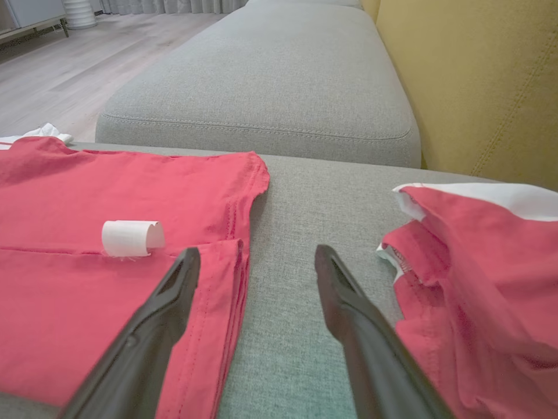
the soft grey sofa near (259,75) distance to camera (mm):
508
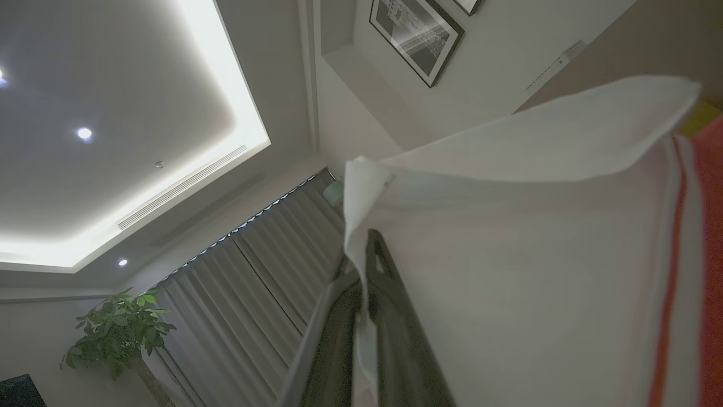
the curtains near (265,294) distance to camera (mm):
3359
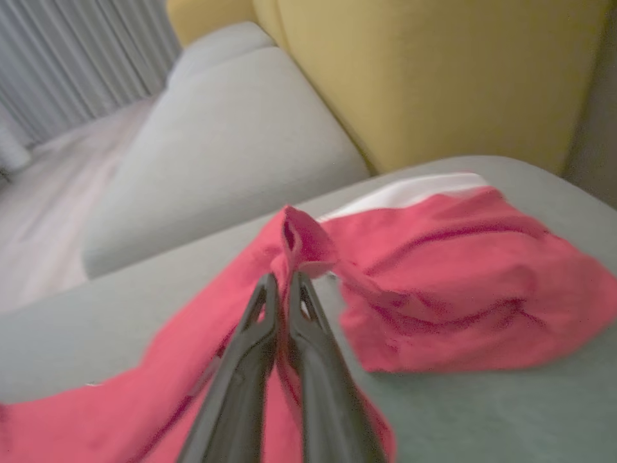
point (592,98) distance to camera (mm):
497
